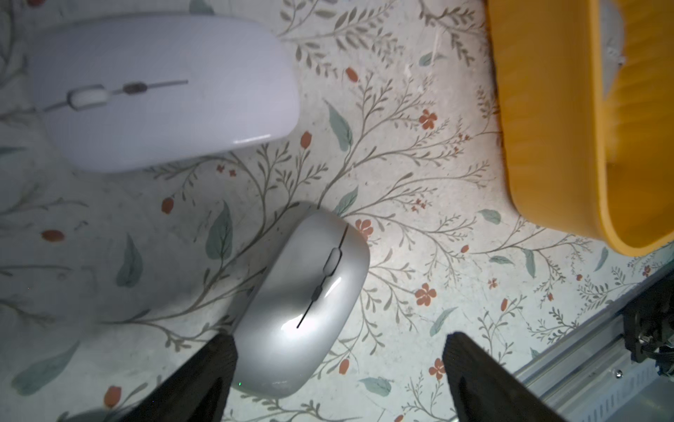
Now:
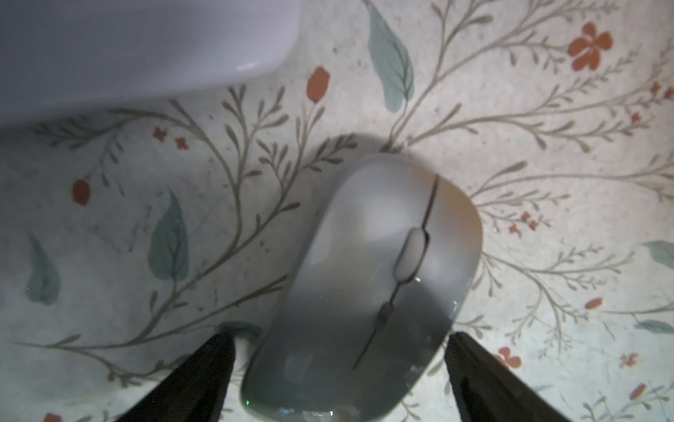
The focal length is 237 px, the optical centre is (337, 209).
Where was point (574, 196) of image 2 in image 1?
[439, 188]
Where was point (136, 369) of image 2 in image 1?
[188, 333]
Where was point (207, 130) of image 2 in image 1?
[247, 165]
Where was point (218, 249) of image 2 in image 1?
[251, 235]
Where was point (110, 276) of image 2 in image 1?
[179, 260]
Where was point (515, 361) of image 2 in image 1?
[433, 292]
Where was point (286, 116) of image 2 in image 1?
[290, 156]
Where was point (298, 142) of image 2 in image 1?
[297, 168]
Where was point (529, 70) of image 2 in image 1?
[404, 130]
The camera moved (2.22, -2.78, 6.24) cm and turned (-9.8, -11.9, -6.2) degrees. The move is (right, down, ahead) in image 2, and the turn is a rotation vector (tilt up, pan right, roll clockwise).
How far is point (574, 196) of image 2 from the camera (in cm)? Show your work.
Match in image 1: (439, 188)
Lens distortion: small
Without the rotation = (439, 188) rotated by (9.8, 11.9, 6.2) degrees = (513, 157)
Shift in x = 513 - 574 = -61 px
Pixels from centre = 513 - 337 = 176 px
Depth = (focal length * move right - pixels from centre * move ahead) / shift = (237 * 2.22 - 176 * 6.24) / (-61) = (526.14 - 1098.24) / (-61) = -572.1 / (-61) = 9.4 cm
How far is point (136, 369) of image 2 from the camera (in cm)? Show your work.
Match in image 1: (188, 333)
Lens distortion: small, but non-square pixels can throw off triangulation
Estimated depth: about 9.6 cm
